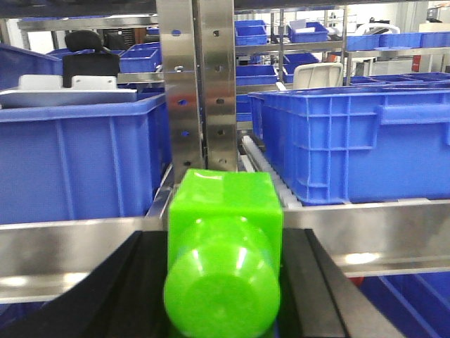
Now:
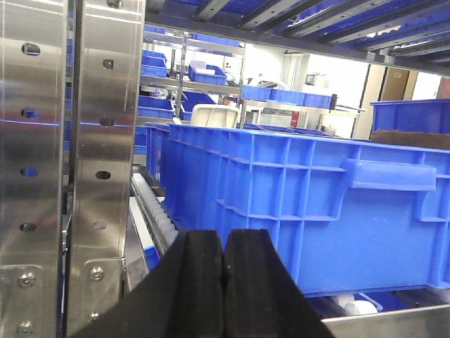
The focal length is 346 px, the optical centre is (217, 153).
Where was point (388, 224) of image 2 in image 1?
[421, 149]
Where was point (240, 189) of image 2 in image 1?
[303, 133]
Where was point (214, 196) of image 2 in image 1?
[291, 140]
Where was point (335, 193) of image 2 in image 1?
[372, 130]
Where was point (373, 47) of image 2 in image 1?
out of view
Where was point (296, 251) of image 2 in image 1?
[345, 170]
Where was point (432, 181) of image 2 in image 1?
out of view
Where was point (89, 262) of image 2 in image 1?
hidden
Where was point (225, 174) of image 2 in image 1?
[296, 125]
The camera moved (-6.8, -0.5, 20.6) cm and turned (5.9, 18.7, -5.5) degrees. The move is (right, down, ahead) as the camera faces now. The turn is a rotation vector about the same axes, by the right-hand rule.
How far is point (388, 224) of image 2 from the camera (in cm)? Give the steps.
Same point in image 1: (421, 149)
Lens distortion: small
With the camera's turn undone = (421, 149) rotated by (-5.9, -18.7, 5.5) degrees = (288, 196)
Disparity in x = 288 - 388 = -100 px
Pixels from centre = 288 - 217 = 71 px
Depth = (focal length × move right - pixels from centre × move ahead) / disparity = (346 × (-6.8) - 71 × 20.6) / (-100) = (-2352.8 - 1462.6) / (-100) = -3815.4 / (-100) = 38.2 cm
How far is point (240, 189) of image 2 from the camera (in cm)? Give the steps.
Same point in image 1: (303, 133)
Lens distortion: small
With the camera's turn undone = (303, 133) rotated by (-5.9, -18.7, 5.5) degrees = (188, 172)
Disparity in x = 188 - 240 = -52 px
Pixels from centre = 188 - 217 = -29 px
Depth = (focal length × move right - pixels from centre × move ahead) / disparity = (346 × (-6.8) - (-29) × 20.6) / (-52) = (-2352.8 - (-597.4)) / (-52) = -1755.4 / (-52) = 33.8 cm
